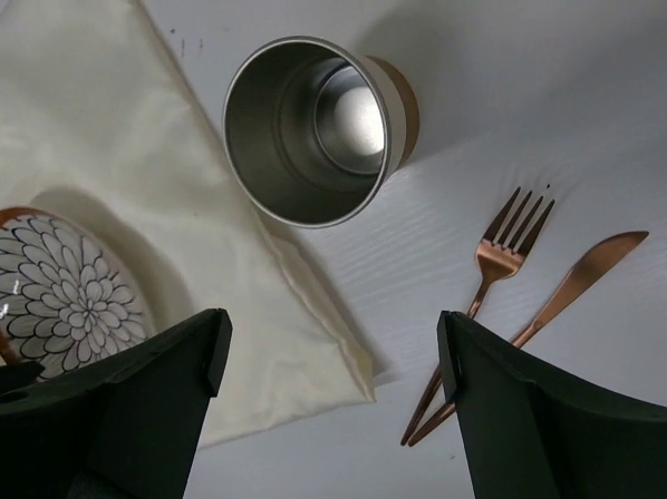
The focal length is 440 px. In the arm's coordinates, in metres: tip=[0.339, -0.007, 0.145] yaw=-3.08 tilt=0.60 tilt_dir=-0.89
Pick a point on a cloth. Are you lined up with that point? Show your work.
Cloth: at (99, 138)
Going straight down, the gripper lands at: (422, 219)
Gap right in the picture ≈ -0.243 m
Gap up in the picture ≈ 0.040 m
Picture right, in the arm's axes = (cos(yaw), sin(yaw)) = (cos(-3.08), sin(-3.08)) = (-0.998, -0.062)
Picture up, in the arm's axes = (-sin(yaw), cos(yaw)) = (0.062, -0.998)
Move = gap right × picture right + gap up × picture up = -0.243 × (-0.998, -0.062) + 0.040 × (0.062, -0.998) = (0.245, -0.025) m
Goal = tip + move = (0.339, -0.007) + (0.245, -0.025) = (0.584, -0.032) m
Distance to move = √(0.245² + (-0.025)²) = 0.246 m
Lined up (within 0.02 m)? 0.246 ≥ 0.02, so no
